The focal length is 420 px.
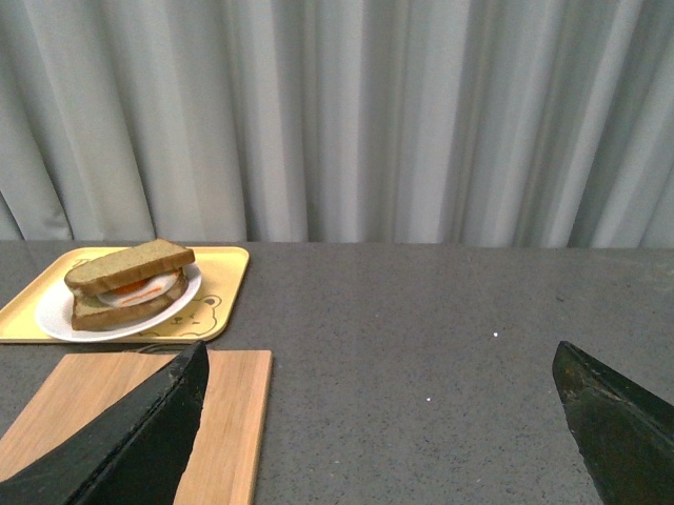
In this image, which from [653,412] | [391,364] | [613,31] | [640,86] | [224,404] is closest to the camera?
[653,412]

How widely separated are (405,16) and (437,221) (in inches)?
12.79

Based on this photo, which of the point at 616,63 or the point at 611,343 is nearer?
the point at 611,343

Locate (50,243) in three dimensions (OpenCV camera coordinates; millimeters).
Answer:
(-526, -26, 760)

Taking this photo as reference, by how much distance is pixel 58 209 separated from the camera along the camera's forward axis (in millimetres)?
741

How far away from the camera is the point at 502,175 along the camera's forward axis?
2.284ft

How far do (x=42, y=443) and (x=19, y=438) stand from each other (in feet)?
0.083

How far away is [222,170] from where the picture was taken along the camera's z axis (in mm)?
695

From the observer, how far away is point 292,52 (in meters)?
0.616

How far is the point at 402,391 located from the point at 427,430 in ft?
0.173

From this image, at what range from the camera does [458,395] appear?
447mm

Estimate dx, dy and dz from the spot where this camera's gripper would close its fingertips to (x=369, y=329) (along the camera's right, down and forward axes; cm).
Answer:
(3.3, 7.1, 44.1)

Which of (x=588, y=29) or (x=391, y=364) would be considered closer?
(x=391, y=364)

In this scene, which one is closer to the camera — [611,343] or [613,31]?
[611,343]

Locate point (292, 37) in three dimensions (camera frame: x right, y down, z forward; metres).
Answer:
(-0.066, -0.321, 0.607)

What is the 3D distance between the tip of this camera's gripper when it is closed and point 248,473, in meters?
0.313

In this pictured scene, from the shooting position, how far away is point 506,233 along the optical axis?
0.748 meters

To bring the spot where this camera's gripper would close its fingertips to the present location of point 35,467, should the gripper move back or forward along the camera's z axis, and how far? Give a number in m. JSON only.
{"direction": "back", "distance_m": 0.038}

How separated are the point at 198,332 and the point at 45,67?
439 millimetres

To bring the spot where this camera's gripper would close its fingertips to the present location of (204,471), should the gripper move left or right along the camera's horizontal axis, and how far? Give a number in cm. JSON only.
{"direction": "left", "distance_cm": 12.2}

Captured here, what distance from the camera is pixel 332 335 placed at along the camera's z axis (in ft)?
1.753

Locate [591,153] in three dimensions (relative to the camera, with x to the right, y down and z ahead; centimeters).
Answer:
(40.3, -16.6, 66.1)

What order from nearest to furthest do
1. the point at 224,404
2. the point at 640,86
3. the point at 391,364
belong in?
the point at 224,404 → the point at 391,364 → the point at 640,86

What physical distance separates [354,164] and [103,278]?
1.327 feet

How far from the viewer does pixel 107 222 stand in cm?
73.1

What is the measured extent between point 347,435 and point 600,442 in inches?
13.86

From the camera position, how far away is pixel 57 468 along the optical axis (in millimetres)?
62
